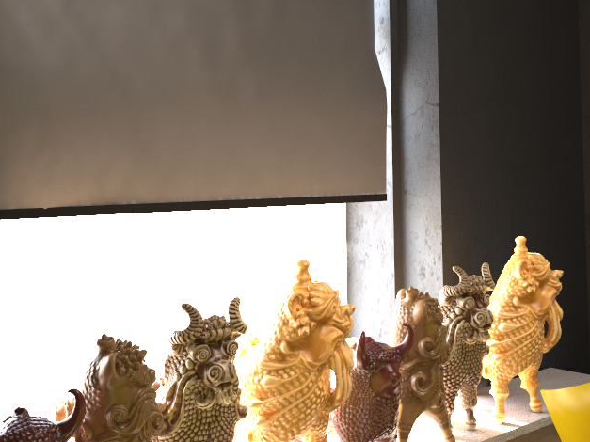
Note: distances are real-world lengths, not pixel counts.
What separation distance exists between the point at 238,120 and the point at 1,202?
0.89 m

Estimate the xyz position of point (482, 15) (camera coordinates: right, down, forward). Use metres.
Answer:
(0.81, -0.89, 3.52)

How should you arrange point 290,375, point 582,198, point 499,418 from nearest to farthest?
point 290,375
point 499,418
point 582,198

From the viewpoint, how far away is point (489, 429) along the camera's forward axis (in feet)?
9.77

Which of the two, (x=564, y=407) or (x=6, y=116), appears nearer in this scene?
(x=6, y=116)

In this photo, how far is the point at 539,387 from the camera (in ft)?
11.5

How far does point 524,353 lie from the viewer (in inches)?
118

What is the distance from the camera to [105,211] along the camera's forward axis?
2.62 meters

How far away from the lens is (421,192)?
344 cm

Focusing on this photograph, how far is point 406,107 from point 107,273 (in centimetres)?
140

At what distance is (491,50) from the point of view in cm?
357

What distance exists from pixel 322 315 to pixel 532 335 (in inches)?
41.2

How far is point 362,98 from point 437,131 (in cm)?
33

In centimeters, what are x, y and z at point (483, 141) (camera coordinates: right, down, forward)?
(81, -34, 354)

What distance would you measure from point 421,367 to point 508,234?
122 cm

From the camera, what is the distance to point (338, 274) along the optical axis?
3697 millimetres

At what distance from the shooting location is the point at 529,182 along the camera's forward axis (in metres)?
3.78

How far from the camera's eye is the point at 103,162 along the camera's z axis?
2.60m

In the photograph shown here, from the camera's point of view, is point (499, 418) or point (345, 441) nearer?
point (345, 441)

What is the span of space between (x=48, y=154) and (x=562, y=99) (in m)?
2.53

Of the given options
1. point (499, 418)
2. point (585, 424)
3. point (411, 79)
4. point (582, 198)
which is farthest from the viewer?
point (582, 198)

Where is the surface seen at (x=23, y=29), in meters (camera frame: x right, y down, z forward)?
(-0.79, -0.55, 2.38)
